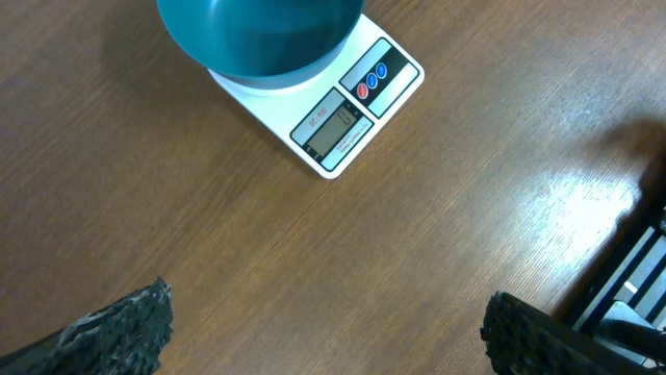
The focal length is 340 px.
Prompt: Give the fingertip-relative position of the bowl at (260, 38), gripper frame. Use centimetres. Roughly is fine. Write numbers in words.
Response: seven centimetres to the left, six centimetres up, twenty-eight centimetres forward

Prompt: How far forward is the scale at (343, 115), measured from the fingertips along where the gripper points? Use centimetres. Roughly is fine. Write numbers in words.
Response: twenty-six centimetres

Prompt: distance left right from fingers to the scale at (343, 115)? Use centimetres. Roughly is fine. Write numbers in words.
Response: one centimetre to the right

